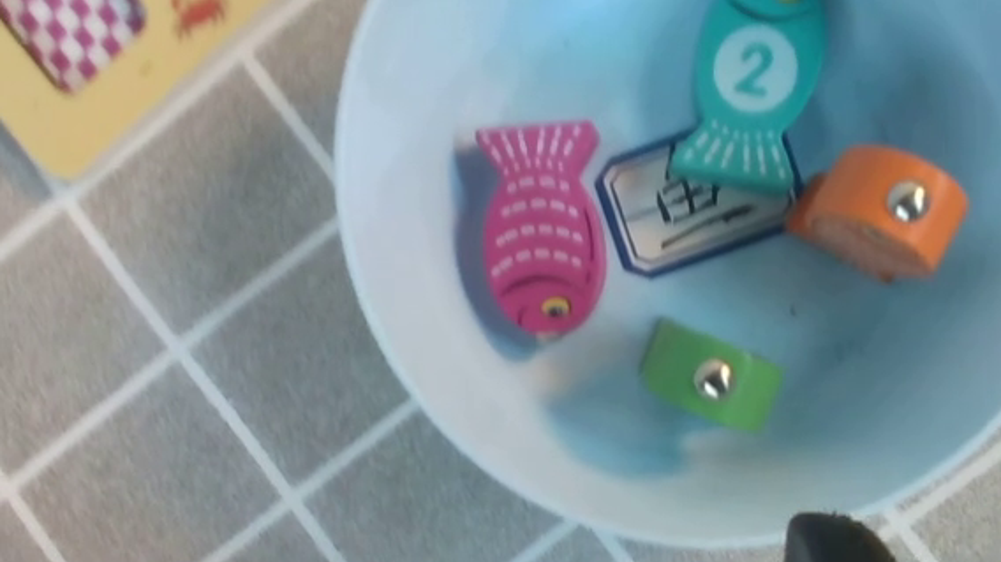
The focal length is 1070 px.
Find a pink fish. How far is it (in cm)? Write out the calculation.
Position in the image: (547, 252)
Endpoints: (536, 126), (551, 333)
Apparent size = sqrt((551 - 536)^2 + (333 - 126)^2) = 208 px
Physical size ≈ 3.9 cm
Depth = focal length * physical size / apparent size = 1070 * 3.9 / 208 = 20.1 cm
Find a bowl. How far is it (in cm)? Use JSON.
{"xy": [961, 62], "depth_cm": 18.9}
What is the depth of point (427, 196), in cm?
20.0
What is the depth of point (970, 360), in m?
0.185
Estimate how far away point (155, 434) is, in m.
0.228
